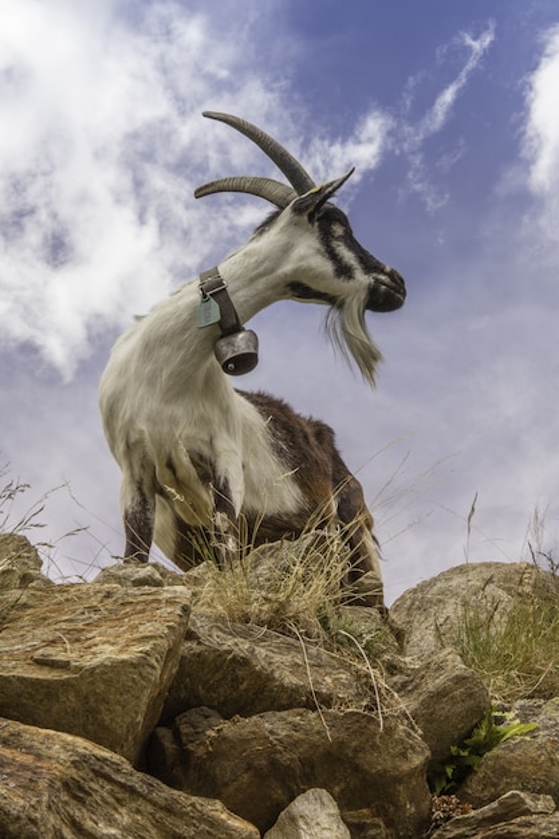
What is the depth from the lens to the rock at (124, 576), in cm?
528.9
